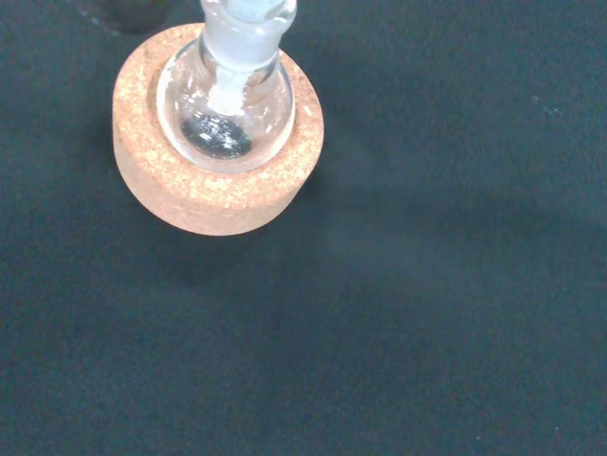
From the viewpoint of this photo, pixel (x=275, y=107) is 20.9 cm away.
Comparing pixel (x=468, y=94) with the flask seen at (x=226, y=108), the nearer to the camera is the flask seen at (x=226, y=108).
The flask seen at (x=226, y=108) and pixel (x=275, y=107) are 1.9 cm apart.
